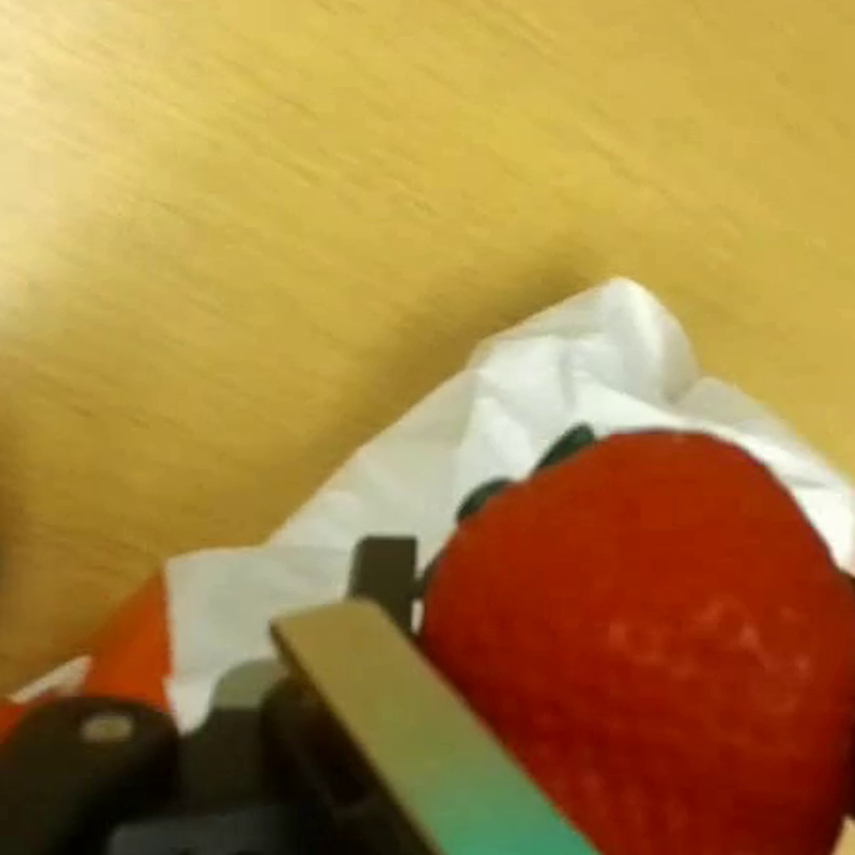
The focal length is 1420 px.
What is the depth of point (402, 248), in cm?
40.6
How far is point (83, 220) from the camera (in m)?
0.36
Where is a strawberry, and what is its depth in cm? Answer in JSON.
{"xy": [645, 628], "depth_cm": 12.8}
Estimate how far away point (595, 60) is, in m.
0.42
